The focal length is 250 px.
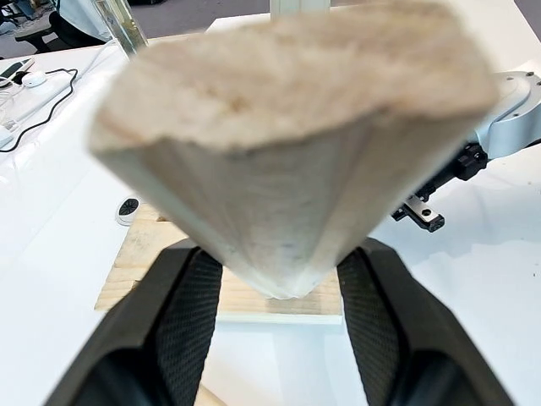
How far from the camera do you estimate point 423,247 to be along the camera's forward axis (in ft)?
0.834

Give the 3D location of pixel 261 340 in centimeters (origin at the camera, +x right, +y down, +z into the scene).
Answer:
(-1.3, 10.5, 22.6)

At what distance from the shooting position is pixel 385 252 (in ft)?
0.234

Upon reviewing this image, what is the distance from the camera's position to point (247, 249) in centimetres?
6.9

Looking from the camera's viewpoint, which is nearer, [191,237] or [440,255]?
[191,237]

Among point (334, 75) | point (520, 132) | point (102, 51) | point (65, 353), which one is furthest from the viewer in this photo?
point (102, 51)

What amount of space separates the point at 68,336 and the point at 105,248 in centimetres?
9.8

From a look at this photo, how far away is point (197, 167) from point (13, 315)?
37.8 centimetres

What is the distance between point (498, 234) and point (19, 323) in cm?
50.3

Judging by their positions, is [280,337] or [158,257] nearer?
[158,257]

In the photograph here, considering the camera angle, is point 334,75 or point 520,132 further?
point 520,132

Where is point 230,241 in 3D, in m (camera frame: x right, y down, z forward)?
(-0.012, 0.005, 0.066)

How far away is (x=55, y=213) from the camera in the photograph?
13.93 inches

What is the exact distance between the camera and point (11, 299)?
28.9cm

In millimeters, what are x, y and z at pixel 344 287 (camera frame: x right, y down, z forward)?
(23, 22, 87)

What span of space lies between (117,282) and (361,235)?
229 millimetres

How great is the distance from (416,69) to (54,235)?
427 millimetres

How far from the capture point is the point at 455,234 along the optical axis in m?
0.256

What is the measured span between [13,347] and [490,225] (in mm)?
501

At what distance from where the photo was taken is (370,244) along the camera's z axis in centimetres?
7.5

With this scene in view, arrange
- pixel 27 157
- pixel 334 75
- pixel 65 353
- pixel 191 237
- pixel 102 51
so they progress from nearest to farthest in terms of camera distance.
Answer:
pixel 334 75
pixel 191 237
pixel 65 353
pixel 27 157
pixel 102 51

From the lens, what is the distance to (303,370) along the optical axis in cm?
21.0

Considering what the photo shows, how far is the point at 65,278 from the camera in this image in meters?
0.293
